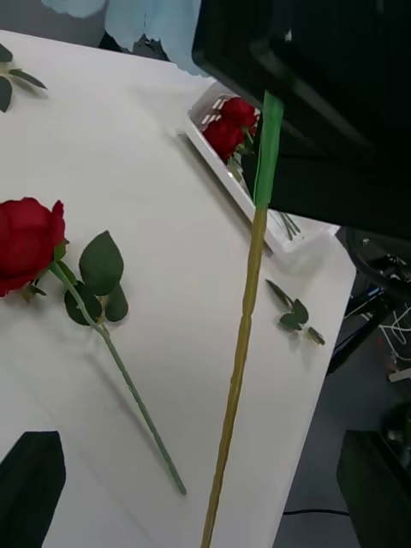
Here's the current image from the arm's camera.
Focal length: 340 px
Of the red rose located at column 30, row 245 and the surface at column 87, row 65, the camera is closer to the red rose located at column 30, row 245.
Of the surface at column 175, row 102 and the surface at column 264, row 442, the camera is closer to the surface at column 264, row 442.
Of the surface at column 320, row 287 and the surface at column 280, row 462, the camera is closer to the surface at column 280, row 462.
Of the surface at column 390, row 402 and the surface at column 183, row 500, the camera is closer to the surface at column 183, row 500.
The actual distance between the surface at column 175, row 102 and the surface at column 87, row 65 is close to 20.5 centimeters.
